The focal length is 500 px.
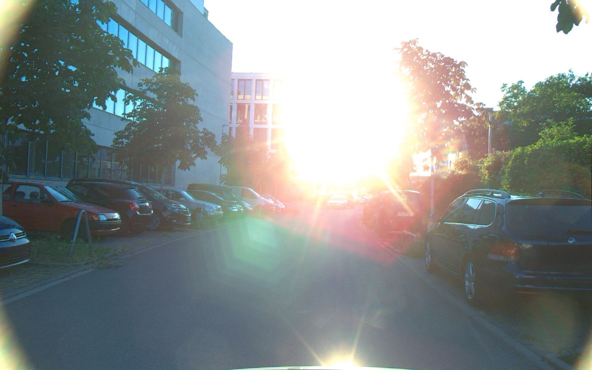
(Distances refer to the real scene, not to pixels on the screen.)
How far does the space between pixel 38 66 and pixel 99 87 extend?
1480 millimetres

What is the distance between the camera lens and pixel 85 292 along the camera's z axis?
7.23m

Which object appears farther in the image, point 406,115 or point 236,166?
point 236,166

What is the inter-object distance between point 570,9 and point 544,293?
309 centimetres

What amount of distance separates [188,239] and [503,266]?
10950 millimetres

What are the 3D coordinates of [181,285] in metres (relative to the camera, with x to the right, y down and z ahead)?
(-1.87, 1.54, 7.79)

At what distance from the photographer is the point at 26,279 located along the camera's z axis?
801 centimetres

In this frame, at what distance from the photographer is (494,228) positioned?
6195 millimetres

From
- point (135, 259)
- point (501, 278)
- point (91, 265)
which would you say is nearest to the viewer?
point (501, 278)

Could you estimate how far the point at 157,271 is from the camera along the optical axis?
9.08 m

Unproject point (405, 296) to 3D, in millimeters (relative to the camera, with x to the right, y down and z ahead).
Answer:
(1514, 1588, 7221)

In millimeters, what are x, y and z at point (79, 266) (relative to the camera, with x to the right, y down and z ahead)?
(-4089, 1489, 9203)

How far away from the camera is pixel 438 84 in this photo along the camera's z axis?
1259cm

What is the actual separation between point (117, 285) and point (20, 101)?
4086mm

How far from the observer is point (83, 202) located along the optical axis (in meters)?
13.6

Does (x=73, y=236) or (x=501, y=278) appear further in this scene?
(x=73, y=236)

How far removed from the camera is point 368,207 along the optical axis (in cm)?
2620

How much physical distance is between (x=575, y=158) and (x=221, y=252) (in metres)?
8.71

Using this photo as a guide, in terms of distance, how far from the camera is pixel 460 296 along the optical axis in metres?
7.18

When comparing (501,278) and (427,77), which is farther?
(427,77)

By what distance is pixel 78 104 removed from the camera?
444 inches

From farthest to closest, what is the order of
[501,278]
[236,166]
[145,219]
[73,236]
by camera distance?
1. [236,166]
2. [145,219]
3. [73,236]
4. [501,278]

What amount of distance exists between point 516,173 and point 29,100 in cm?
1335
